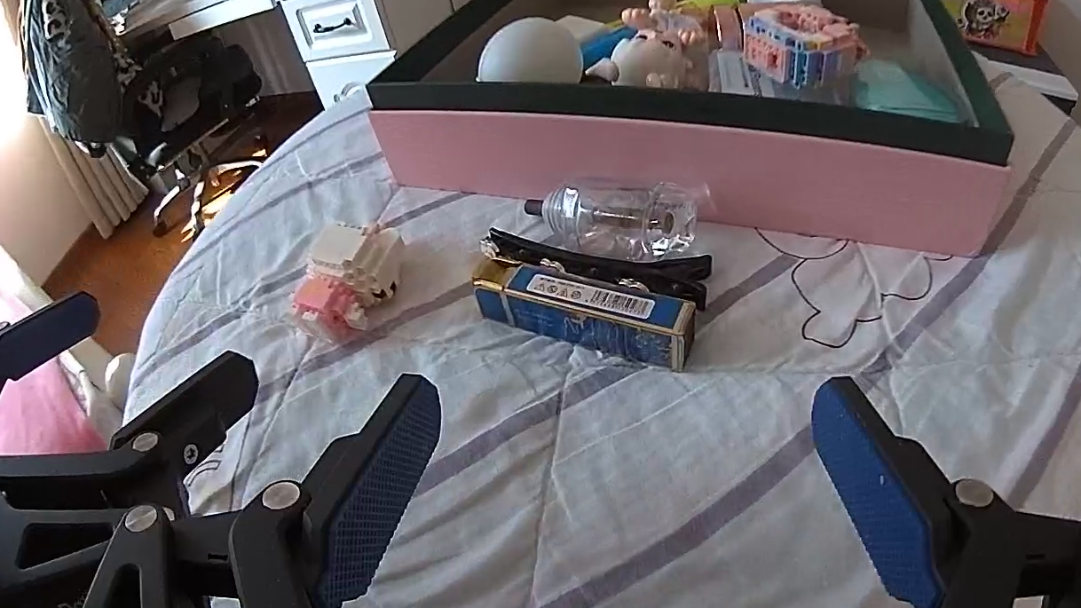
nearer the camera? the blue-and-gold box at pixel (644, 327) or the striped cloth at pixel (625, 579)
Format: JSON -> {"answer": "striped cloth"}
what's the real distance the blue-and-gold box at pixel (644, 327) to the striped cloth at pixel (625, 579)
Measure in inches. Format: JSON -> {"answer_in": 3}
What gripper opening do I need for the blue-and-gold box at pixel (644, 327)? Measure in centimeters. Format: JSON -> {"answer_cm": 2}
